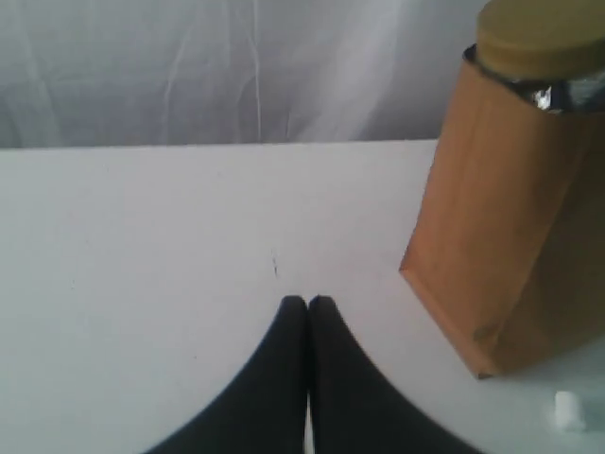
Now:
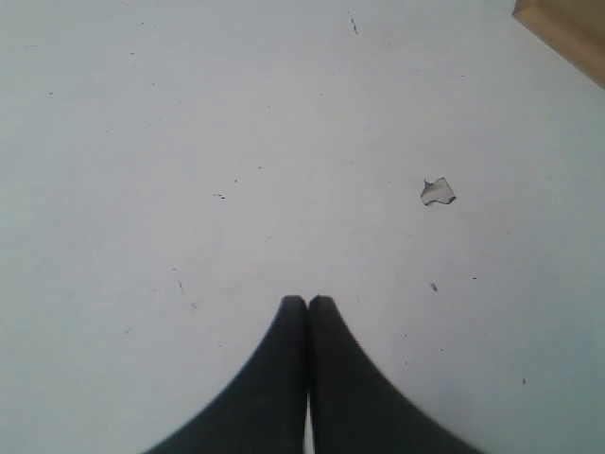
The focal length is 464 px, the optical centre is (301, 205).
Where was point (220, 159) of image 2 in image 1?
[144, 417]
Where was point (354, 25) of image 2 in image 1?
[271, 265]
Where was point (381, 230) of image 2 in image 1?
out of view
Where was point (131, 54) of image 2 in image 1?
[71, 283]
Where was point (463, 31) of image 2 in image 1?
[357, 283]
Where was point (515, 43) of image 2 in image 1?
[396, 299]
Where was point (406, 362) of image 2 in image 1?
out of view
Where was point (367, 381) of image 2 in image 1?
on the gripper
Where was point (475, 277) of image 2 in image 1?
out of view
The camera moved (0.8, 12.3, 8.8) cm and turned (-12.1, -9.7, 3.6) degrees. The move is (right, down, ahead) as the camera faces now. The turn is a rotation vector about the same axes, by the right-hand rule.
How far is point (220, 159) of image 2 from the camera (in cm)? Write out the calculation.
Same point in image 1: (144, 417)
Lens distortion: small
Without the rotation = (144, 417) rotated by (12.1, 9.7, -3.6) degrees = (244, 308)
Disparity in y = 308 − 159 = 149 px
Pixels from centre = 308 − 205 = 103 px
Depth = (focal length × move down − pixels from centre × move ahead) / disparity = (464 × 12.3 − 103 × 8.8) / 149 = (5707.2 − 906.4) / 149 = 4800.8 / 149 = 32.2 cm
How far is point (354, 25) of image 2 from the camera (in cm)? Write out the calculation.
Same point in image 1: (271, 265)
Lens distortion: small
Without the rotation = (271, 265) rotated by (12.1, 9.7, -3.6) degrees = (351, 166)
Disparity in y = 166 − 25 = 141 px
Pixels from centre = 166 − 205 = -39 px
Depth = (focal length × move down − pixels from centre × move ahead) / disparity = (464 × 12.3 − (-39) × 8.8) / 141 = (5707.2 − (-343.2)) / 141 = 6050.4 / 141 = 42.9 cm
